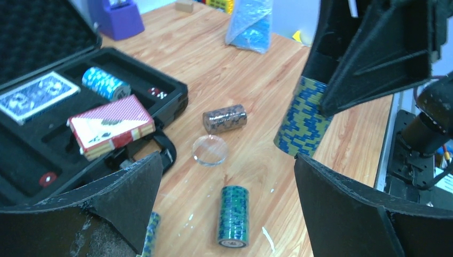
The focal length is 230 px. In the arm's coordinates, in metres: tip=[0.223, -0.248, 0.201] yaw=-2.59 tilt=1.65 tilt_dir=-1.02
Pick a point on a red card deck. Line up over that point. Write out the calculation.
Red card deck: at (118, 122)
Where the gripper would land: (218, 241)
Gap right in the picture: about -0.139 m
Gap up in the picture: about 0.127 m
Picture right, in the arm's axes = (cos(yaw), sin(yaw)) = (cos(-2.59), sin(-2.59)) = (-0.852, -0.524)
Picture up, in the arm's axes = (-sin(yaw), cos(yaw)) = (0.524, -0.852)
Move = gap right * picture right + gap up * picture up = -0.139 * (-0.852, -0.524) + 0.127 * (0.524, -0.852) = (0.185, -0.035) m
New position = tip + move = (0.223, -0.248) + (0.185, -0.035) = (0.408, -0.283) m
Distance to move = sqrt(0.185^2 + (-0.035)^2) = 0.188 m
Lined up before moving (within 0.02 m)? 0.188 >= 0.02, so no
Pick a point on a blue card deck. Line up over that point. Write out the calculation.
Blue card deck: at (25, 101)
Where the gripper would land: (218, 241)
Gap right in the picture: about -0.285 m
Gap up in the picture: about 0.166 m
Picture right, in the arm's axes = (cos(yaw), sin(yaw)) = (cos(-2.59), sin(-2.59)) = (-0.852, -0.524)
Picture up, in the arm's axes = (-sin(yaw), cos(yaw)) = (0.524, -0.852)
Move = gap right * picture right + gap up * picture up = -0.285 * (-0.852, -0.524) + 0.166 * (0.524, -0.852) = (0.330, 0.008) m
New position = tip + move = (0.223, -0.248) + (0.330, 0.008) = (0.553, -0.240) m
Distance to move = sqrt(0.330^2 + 0.008^2) = 0.330 m
Lined up before moving (within 0.02 m)? 0.330 >= 0.02, so no
